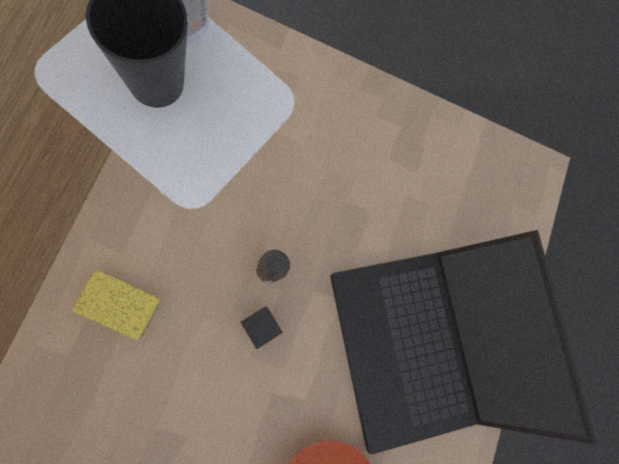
- Tell me the distance from the camera to the cup at (143, 40).
A) 2.010 meters
B) 4.201 meters
C) 0.962 meters
D) 0.460 meters
- D)
- If you measured from the camera, would the sponge at (117, 305) or the surface at (221, 145) be closer?
A) the surface at (221, 145)
B) the sponge at (117, 305)
- A)
- Check: the laptop at (460, 345) nearer than 0.4 meters to camera?
A) Yes
B) No
- B)
- what depth is the cube at (261, 327) at
A) 0.438 meters
B) 0.708 meters
C) 0.271 meters
D) 1.145 meters
- B)
- The surface at (362, 458) is how far from the camera?
A) 0.721 meters
B) 3.035 meters
C) 6.227 meters
D) 1.479 meters
- A)
- Please compare the surface at (380, 412) and the surface at (252, 129) and say which is nearer to the camera.
A) the surface at (380, 412)
B) the surface at (252, 129)
- B)
- Figure out whether the surface at (86, 42) or the surface at (560, 188) is nearer the camera.
A) the surface at (560, 188)
B) the surface at (86, 42)
- B)
- Need depth of the surface at (108, 166) from the camera.
A) 0.444 meters
B) 0.751 meters
- B)
